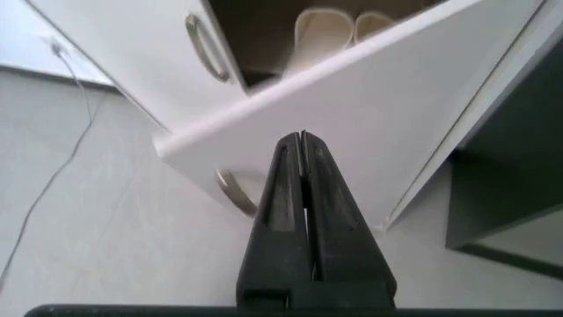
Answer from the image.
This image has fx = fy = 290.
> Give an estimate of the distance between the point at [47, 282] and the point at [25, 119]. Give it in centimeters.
90.9 centimeters.
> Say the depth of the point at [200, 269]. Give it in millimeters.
1012 millimeters.
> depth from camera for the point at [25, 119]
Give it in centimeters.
152.2 centimeters.
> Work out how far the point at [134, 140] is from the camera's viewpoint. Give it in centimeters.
130.2 centimeters.
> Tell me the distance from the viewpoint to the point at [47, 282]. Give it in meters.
1.121 meters.
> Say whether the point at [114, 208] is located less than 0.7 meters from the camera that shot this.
No.
